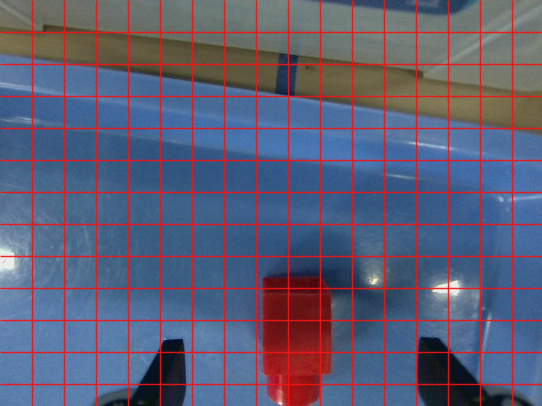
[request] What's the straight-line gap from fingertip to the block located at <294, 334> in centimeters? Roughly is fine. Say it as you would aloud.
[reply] one centimetre
